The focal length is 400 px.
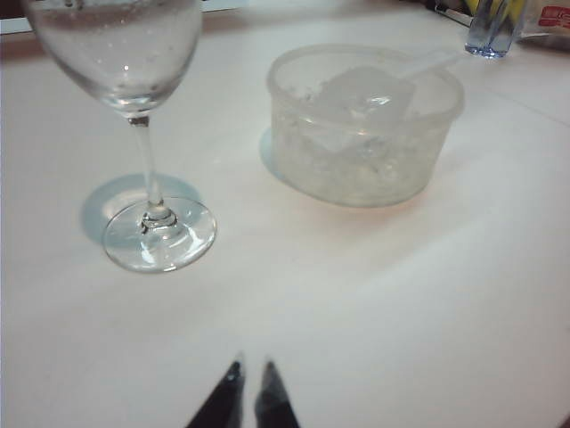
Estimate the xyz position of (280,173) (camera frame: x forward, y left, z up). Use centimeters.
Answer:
(34.4, 1.1, 3.6)

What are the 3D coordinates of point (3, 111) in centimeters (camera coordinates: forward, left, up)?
(39.3, 28.1, 10.0)

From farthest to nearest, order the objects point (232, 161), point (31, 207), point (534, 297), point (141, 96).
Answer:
1. point (232, 161)
2. point (31, 207)
3. point (534, 297)
4. point (141, 96)

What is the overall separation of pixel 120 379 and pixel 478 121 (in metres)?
0.416

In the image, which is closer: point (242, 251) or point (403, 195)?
point (242, 251)

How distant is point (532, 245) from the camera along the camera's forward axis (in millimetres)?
294

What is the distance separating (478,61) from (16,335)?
629 mm

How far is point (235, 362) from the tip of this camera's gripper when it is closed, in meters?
0.125

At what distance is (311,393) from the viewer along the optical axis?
0.662 ft

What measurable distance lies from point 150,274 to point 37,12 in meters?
0.149

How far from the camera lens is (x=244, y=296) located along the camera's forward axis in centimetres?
24.4

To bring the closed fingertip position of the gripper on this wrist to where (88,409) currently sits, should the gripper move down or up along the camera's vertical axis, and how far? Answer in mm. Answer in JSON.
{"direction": "down", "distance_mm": 53}

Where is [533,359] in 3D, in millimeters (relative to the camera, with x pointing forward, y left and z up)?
(224, -132, -80)

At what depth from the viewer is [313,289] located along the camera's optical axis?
0.824ft

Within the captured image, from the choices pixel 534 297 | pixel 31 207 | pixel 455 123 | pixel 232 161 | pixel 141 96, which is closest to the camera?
pixel 141 96

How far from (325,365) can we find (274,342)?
0.097ft

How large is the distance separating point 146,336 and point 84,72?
13.6 cm

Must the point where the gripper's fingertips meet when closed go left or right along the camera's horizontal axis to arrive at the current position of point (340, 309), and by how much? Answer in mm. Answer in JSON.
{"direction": "right", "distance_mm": 38}

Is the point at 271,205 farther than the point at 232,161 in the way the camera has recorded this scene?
No

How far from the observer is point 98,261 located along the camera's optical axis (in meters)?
0.257

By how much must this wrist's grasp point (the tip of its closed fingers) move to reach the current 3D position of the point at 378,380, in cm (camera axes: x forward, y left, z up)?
(11.4, -5.4, -4.7)

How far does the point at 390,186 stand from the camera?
1.017 ft

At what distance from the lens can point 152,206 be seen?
263mm

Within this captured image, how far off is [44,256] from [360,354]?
0.203 meters

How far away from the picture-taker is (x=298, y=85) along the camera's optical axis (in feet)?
1.139

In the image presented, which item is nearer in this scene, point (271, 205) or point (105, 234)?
point (105, 234)

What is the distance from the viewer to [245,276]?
25.5cm
